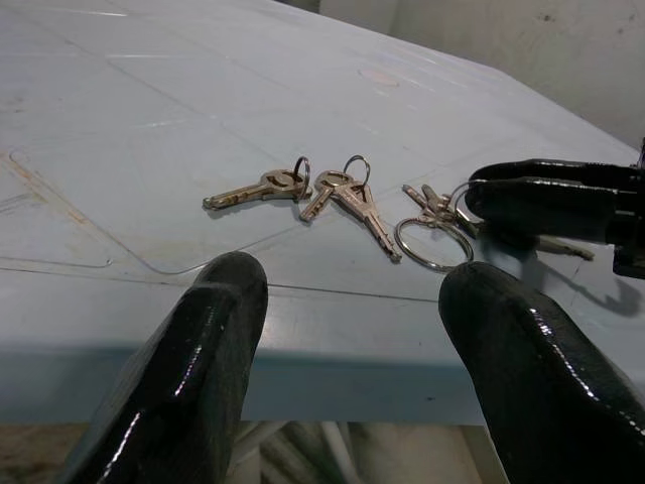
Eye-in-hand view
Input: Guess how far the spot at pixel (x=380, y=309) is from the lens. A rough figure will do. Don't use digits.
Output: sixteen centimetres
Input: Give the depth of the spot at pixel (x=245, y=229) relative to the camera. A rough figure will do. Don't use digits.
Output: eighteen centimetres
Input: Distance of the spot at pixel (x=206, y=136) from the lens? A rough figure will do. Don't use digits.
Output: twenty-four centimetres
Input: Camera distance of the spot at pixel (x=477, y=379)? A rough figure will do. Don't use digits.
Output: nine centimetres
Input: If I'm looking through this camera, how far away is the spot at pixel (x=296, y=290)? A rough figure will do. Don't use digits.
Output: sixteen centimetres
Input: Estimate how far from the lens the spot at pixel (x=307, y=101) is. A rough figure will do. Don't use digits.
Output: thirty-four centimetres
